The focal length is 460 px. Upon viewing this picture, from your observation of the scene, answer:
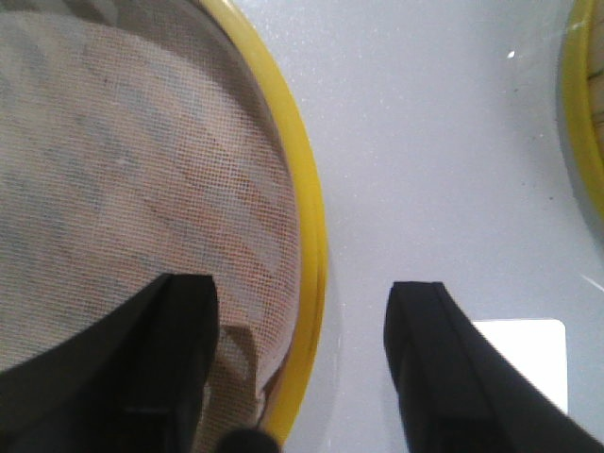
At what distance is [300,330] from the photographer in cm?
13.3

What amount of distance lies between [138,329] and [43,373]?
0.061 feet

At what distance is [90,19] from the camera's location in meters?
0.160

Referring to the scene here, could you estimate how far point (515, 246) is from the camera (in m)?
0.185

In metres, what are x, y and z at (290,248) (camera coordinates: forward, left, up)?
(0.151, 0.004, -0.014)

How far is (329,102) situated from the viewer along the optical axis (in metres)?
0.188

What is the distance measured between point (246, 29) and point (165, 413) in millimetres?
97

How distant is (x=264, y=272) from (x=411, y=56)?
10.6cm

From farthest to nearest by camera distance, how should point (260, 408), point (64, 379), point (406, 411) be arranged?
point (260, 408)
point (406, 411)
point (64, 379)

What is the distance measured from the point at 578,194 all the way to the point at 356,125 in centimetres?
9.2

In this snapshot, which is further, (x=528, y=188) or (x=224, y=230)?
(x=528, y=188)

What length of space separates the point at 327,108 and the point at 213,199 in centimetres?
6.3

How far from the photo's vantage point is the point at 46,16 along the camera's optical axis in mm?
162

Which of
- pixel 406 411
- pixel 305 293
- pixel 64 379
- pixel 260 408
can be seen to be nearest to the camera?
pixel 64 379

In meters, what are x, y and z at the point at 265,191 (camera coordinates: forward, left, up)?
(0.153, 0.012, 0.005)

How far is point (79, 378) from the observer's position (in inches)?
2.74

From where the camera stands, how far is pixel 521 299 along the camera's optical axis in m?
0.184

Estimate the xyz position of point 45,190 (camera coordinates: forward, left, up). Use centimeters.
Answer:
(16.0, 8.8, 0.5)

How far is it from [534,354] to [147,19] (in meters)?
0.189

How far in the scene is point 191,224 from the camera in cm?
15.7

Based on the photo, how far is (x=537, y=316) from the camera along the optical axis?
184 millimetres

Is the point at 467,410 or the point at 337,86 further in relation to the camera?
the point at 337,86

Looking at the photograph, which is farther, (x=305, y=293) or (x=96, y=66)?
(x=96, y=66)
